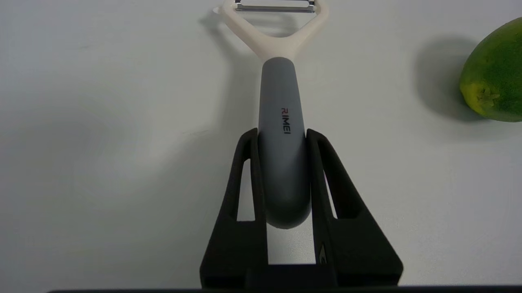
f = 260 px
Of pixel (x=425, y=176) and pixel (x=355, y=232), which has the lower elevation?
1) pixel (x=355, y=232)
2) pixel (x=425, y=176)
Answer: 2
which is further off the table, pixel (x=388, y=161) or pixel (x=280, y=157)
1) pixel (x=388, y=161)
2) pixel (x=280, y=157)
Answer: 2
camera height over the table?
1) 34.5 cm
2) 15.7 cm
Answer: 2
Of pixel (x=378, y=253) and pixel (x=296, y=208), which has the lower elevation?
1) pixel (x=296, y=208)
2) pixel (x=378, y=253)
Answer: 1
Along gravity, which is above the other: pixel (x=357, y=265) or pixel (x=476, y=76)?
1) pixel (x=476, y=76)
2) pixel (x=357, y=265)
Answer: 2
